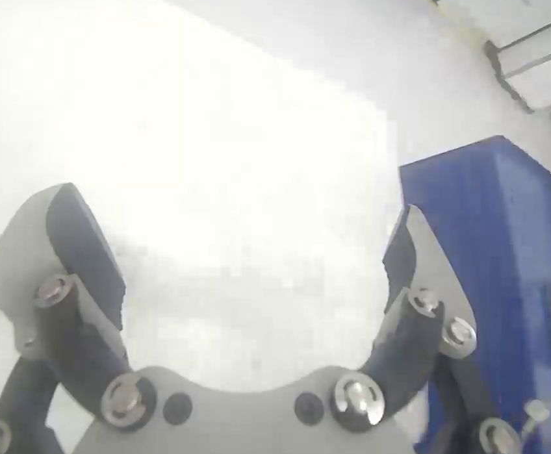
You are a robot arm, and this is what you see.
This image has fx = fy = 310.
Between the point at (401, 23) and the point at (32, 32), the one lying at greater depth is the point at (401, 23).
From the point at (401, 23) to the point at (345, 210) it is 2925 mm.
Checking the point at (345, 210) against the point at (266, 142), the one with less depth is the point at (266, 142).
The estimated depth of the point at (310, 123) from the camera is 497 mm.
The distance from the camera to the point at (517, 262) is 556 mm.
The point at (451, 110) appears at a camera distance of 2917 mm.
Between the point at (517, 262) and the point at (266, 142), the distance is 478 mm.
